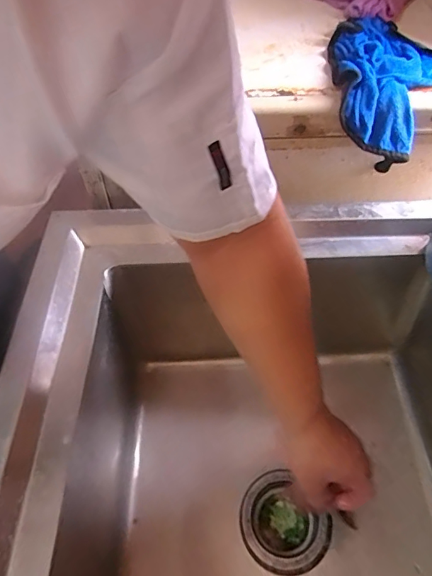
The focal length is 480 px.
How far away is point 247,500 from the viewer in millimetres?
670

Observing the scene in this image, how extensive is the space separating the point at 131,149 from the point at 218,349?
508 mm

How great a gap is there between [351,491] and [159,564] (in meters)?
0.25

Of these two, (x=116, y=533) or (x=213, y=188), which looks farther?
(x=116, y=533)

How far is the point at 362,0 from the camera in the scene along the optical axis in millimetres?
688

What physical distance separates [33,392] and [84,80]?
0.36 metres

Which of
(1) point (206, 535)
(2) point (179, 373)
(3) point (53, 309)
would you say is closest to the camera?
(3) point (53, 309)

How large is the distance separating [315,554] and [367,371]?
264 millimetres

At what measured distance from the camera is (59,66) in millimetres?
198

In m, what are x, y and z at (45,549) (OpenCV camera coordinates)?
(-0.133, 0.202, 0.421)

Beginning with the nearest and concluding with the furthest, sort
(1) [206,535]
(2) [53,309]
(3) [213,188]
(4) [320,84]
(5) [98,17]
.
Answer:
1. (5) [98,17]
2. (3) [213,188]
3. (2) [53,309]
4. (4) [320,84]
5. (1) [206,535]

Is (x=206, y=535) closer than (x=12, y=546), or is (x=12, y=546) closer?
(x=12, y=546)

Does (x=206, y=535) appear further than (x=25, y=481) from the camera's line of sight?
Yes

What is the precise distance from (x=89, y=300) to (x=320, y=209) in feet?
1.02

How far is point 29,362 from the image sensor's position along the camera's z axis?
1.642ft

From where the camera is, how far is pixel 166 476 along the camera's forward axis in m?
0.70

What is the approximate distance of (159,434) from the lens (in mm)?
737

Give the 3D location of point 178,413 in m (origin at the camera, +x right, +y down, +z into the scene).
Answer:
(-0.054, 0.183, 0.762)

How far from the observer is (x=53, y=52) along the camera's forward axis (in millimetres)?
192

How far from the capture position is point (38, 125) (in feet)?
0.73

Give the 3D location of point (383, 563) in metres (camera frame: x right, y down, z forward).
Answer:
(0.207, 0.330, 0.624)

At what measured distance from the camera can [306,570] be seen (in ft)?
2.05

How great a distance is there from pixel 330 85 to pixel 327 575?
61.0cm
